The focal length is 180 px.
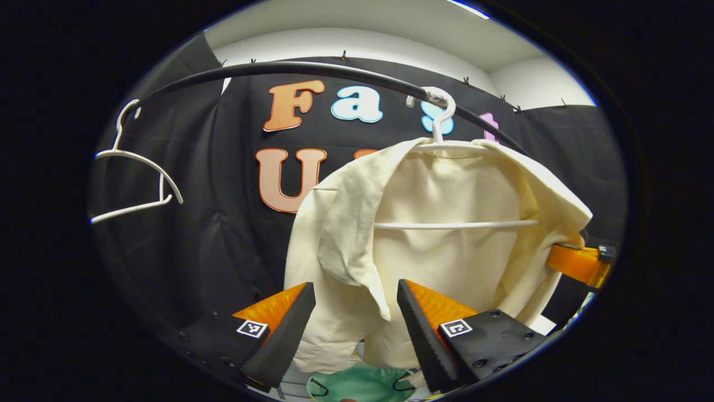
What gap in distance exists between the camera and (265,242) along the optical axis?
771mm

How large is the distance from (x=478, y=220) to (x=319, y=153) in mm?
666

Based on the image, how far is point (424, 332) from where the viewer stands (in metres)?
0.062

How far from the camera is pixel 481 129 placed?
26.34 inches

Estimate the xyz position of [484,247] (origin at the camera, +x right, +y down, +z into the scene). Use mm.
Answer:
(151, 59, 163)

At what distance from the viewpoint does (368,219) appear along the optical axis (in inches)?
6.72

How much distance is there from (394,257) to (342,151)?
2.023ft

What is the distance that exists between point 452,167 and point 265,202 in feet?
2.482

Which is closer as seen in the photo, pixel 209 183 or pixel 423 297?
pixel 423 297

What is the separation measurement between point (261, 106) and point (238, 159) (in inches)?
12.47

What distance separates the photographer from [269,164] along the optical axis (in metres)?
0.702

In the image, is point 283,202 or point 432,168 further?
point 283,202

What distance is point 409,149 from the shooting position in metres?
0.172

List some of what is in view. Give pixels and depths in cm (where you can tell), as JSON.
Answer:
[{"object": "cream shirt", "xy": [440, 245], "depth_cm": 18.1}, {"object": "black rail", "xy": [312, 70]}, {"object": "empty white hanger", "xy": [139, 178]}, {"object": "green laundry hamper", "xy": [362, 385]}]

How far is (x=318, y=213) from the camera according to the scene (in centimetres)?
23.6

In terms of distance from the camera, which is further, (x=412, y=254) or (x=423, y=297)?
(x=412, y=254)

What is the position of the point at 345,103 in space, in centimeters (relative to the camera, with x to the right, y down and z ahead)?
(-4.6, -51.9, 69.7)

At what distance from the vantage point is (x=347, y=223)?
0.614ft
